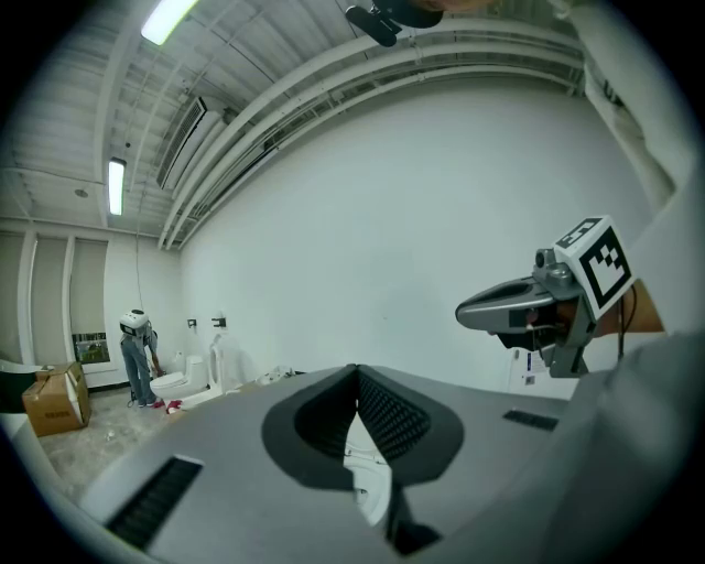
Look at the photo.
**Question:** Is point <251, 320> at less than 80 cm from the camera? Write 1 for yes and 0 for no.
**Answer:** 0

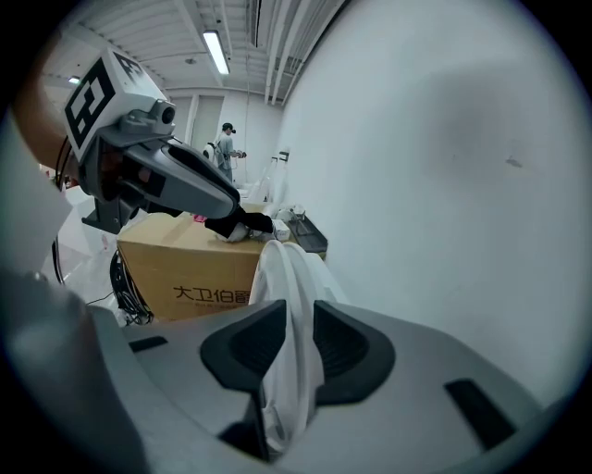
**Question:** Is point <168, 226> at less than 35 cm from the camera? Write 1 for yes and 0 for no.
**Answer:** 0

